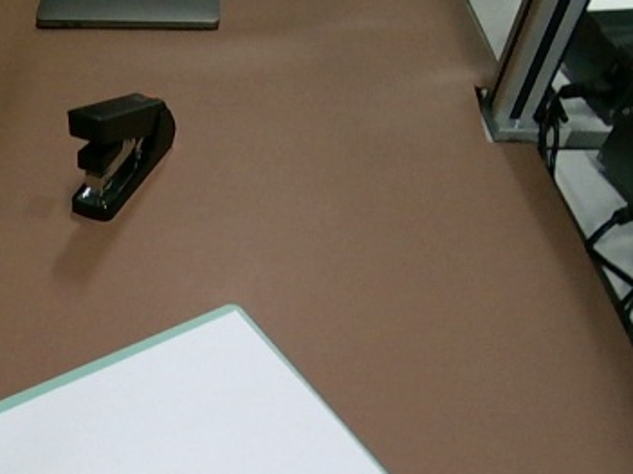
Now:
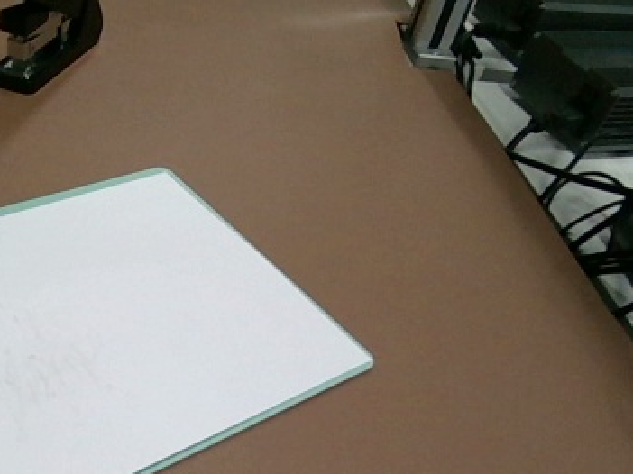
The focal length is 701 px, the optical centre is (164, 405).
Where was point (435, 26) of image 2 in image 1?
[518, 93]
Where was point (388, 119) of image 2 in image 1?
[462, 218]
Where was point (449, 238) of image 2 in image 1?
[518, 370]
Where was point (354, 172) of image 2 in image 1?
[423, 292]
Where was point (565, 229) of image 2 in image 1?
out of view
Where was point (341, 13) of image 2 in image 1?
[418, 77]
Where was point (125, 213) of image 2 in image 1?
[198, 364]
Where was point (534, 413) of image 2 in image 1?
out of view
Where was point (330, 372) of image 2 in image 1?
out of view
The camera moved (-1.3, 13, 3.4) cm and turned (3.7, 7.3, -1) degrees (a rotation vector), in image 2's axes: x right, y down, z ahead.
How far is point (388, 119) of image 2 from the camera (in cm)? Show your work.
Match in image 1: (462, 218)
Lens distortion: small
Without the rotation = (462, 218) rotated by (-3.7, -7.3, 1) degrees = (361, 277)
Shift in y = 277 - 119 = 158 px
Pixels from centre = 277 - 405 = -128 px
Depth = (focal length · move down - pixels from centre · move ahead) / shift = (701 · 13 - (-128) · 3.4) / 158 = (9113 - (-435.2)) / 158 = 9548.2 / 158 = 60.4 cm
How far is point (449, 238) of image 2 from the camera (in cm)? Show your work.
Match in image 1: (518, 370)
Lens distortion: small
Without the rotation = (518, 370) rotated by (-3.7, -7.3, 1) degrees = (412, 421)
Shift in y = 421 - 238 = 183 px
Pixels from centre = 421 - 405 = 16 px
Depth = (focal length · move down - pixels from centre · move ahead) / shift = (701 · 13 - 16 · 3.4) / 183 = (9113 - 54.4) / 183 = 9058.6 / 183 = 49.5 cm
